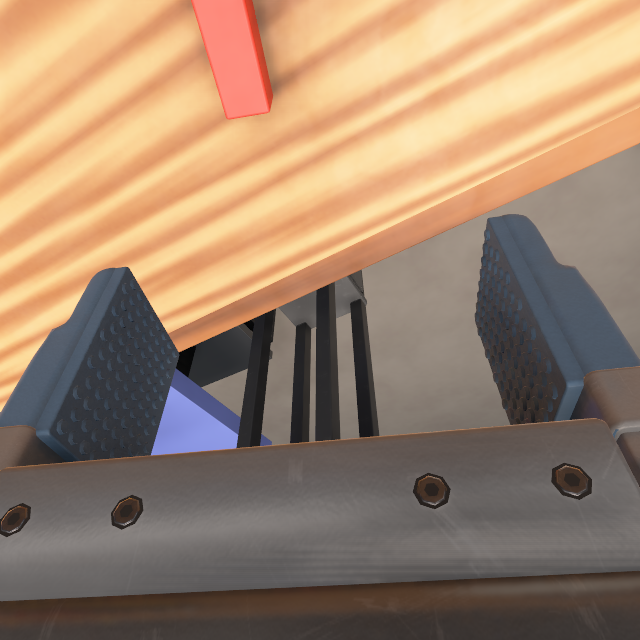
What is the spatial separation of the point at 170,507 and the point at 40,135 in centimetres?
33.7

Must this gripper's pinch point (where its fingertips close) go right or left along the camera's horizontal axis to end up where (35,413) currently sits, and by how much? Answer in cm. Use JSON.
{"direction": "left", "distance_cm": 5.4}

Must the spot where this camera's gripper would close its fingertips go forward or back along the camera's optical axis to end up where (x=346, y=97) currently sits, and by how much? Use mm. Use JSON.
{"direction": "forward", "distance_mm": 162}

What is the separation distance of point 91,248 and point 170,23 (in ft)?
0.629

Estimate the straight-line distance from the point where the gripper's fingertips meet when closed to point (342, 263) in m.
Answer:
0.262

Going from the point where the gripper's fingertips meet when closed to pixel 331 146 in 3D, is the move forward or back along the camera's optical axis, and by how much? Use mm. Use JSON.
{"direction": "forward", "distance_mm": 185}

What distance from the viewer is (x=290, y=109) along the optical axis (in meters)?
0.298

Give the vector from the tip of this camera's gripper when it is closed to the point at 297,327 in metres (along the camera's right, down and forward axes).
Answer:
(-0.047, 0.024, 0.861)

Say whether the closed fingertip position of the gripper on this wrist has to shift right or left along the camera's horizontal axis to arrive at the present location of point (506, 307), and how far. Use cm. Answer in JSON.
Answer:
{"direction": "right", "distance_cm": 4.5}

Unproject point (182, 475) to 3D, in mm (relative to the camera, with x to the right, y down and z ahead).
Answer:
(-21, 23, 68)

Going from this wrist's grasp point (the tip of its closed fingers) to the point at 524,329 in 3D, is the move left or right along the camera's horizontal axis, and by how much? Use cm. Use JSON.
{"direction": "right", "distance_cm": 4.5}

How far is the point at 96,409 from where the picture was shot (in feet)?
0.334

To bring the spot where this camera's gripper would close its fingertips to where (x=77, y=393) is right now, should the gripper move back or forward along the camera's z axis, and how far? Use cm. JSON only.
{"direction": "back", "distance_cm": 3.6}

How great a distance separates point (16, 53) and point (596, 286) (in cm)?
168.3

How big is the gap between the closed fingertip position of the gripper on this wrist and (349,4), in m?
0.215

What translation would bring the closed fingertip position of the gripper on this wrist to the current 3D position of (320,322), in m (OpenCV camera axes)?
(0.003, 0.011, 0.607)

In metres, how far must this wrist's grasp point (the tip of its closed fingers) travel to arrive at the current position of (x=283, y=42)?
0.213

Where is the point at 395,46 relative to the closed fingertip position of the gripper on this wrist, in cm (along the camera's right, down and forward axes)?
(4.8, -15.8, 14.1)

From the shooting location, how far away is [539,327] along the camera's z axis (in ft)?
0.282

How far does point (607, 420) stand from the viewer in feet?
0.229
